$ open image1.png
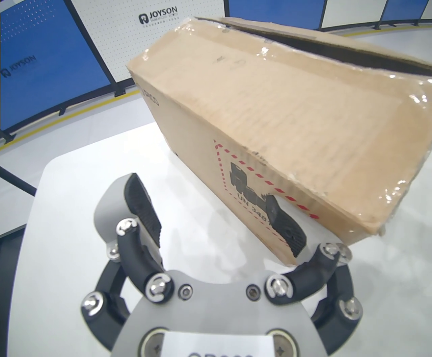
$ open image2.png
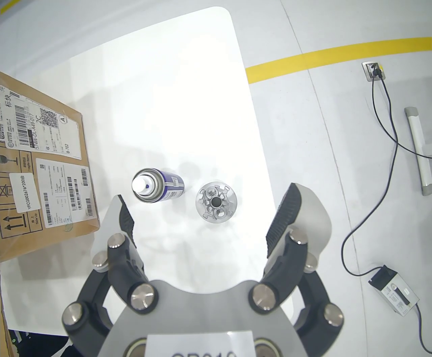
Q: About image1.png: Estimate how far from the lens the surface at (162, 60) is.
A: In camera coordinates, the surface at (162, 60) has a depth of 0.17 m.
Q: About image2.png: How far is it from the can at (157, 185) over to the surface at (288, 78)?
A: The estimated distance from the surface at (288, 78) to the can at (157, 185) is 1.01 m.
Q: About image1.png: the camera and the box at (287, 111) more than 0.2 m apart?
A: no
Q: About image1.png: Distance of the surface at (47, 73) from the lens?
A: The estimated depth of the surface at (47, 73) from the camera is 1.47 m.
